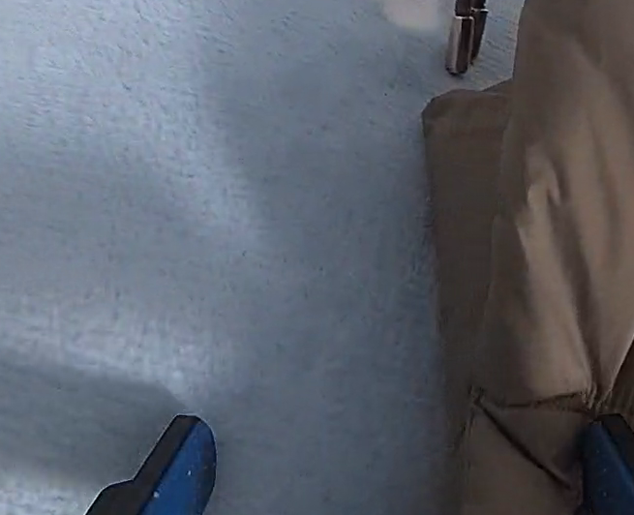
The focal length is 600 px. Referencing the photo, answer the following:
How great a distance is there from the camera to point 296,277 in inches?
6.03

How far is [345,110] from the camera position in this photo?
0.575 ft

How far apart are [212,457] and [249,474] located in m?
0.01

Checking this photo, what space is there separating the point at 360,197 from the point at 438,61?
0.213 feet

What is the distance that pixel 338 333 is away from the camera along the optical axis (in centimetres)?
15.1

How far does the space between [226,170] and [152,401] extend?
6.3 centimetres

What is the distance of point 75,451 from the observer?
0.405 ft

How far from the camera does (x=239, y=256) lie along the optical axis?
15.1cm

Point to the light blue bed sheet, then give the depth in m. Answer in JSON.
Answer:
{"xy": [17, 163], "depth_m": 0.141}

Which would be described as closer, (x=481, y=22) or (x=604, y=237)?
(x=604, y=237)

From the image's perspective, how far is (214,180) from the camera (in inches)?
6.13

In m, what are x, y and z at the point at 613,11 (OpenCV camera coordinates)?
(0.050, -0.044, 0.089)

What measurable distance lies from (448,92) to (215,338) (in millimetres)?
103

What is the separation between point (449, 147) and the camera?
0.541 ft

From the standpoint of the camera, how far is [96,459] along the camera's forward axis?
0.408 feet

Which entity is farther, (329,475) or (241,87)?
(241,87)

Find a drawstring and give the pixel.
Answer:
(477, 3)

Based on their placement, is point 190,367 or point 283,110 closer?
point 190,367

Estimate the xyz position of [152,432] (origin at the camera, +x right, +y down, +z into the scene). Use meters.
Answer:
(-0.039, 0.040, 0.130)
